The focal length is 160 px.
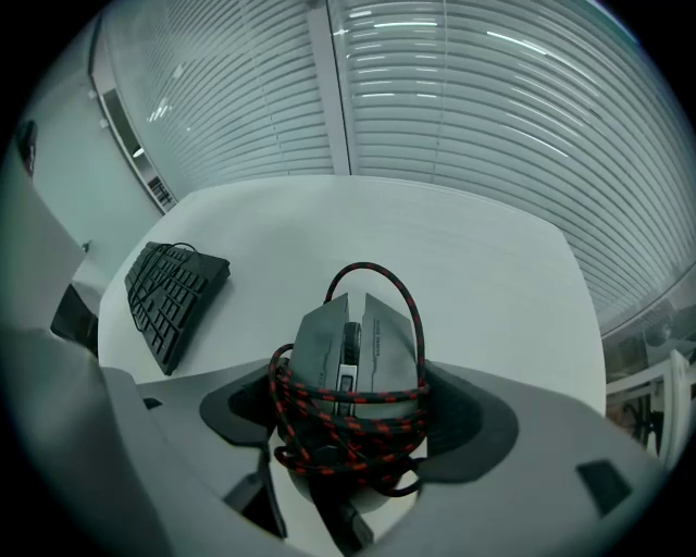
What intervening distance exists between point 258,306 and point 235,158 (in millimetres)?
466

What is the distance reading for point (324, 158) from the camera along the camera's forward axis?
29.4 centimetres

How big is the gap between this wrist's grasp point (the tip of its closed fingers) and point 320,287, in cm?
6.9

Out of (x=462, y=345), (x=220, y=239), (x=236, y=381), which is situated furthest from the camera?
(x=220, y=239)

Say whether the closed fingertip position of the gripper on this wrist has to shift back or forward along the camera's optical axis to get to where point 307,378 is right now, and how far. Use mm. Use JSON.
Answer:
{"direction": "back", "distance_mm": 32}

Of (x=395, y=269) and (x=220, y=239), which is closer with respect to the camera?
(x=395, y=269)

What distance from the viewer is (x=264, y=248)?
7.77 inches

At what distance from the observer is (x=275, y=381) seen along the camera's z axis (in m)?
0.069

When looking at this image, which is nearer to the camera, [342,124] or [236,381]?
[236,381]

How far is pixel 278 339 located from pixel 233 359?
0.164 feet

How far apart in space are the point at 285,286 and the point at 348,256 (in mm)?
73

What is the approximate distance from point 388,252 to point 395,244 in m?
0.015

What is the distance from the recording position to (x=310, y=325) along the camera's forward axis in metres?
0.097

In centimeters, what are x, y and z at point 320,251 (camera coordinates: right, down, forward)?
(-3.2, -2.9, 18.2)

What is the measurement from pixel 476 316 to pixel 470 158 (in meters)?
0.258

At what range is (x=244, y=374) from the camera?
0.065m

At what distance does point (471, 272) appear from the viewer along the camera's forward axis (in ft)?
0.483

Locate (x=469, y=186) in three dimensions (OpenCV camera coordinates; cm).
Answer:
(21.8, -16.4, 23.4)

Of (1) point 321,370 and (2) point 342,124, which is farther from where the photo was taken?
(2) point 342,124

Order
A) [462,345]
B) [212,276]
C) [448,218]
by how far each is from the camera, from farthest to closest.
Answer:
1. [448,218]
2. [212,276]
3. [462,345]

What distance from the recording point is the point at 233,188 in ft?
1.187

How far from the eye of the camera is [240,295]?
16.1cm

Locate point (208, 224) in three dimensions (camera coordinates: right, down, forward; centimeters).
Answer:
(-29.0, -10.9, 26.8)

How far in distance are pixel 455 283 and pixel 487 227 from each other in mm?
123

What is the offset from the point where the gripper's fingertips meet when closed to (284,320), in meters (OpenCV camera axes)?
(-0.051, -0.014, 0.034)

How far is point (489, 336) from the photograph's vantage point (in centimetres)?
11.1

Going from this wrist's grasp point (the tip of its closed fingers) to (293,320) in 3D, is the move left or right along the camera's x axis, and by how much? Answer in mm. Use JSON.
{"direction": "left", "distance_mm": 43}
